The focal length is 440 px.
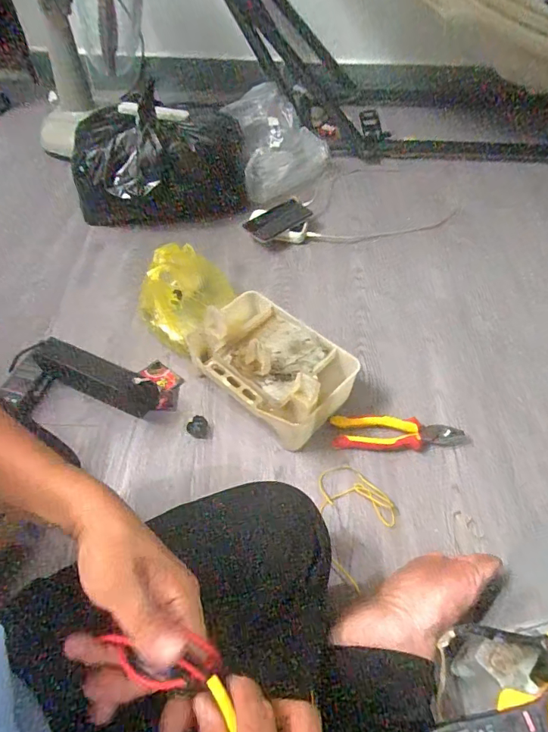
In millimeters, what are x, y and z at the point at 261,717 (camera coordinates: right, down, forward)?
(-7, 196, 247)

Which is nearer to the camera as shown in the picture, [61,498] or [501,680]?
[61,498]

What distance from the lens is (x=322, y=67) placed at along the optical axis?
48.13 inches

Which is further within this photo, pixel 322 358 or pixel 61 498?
pixel 322 358

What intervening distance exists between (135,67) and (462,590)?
1645 mm

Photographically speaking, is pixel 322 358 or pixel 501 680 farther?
pixel 322 358

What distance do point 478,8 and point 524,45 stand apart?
0.177 m

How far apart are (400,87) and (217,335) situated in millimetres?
1078

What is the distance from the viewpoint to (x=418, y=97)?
1.238 metres

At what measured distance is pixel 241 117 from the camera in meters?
1.212

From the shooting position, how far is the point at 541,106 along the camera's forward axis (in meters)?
1.114

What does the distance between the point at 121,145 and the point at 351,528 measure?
0.903 meters

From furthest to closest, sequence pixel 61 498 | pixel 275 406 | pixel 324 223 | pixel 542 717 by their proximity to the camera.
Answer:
pixel 324 223
pixel 275 406
pixel 542 717
pixel 61 498

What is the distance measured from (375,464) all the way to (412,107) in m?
1.061

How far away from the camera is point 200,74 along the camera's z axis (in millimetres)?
1362

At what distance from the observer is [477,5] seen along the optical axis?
103.2 centimetres

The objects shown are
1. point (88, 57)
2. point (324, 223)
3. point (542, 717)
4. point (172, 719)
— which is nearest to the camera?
point (172, 719)

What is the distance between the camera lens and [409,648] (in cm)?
46.8

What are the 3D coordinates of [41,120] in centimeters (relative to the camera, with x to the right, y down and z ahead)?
(-54.0, -57.0, 102.7)

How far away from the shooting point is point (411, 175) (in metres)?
1.138

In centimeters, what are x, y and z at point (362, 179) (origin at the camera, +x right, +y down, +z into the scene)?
(23.0, -48.6, 115.3)

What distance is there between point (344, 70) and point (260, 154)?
1.710 feet

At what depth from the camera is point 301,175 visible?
1132 millimetres
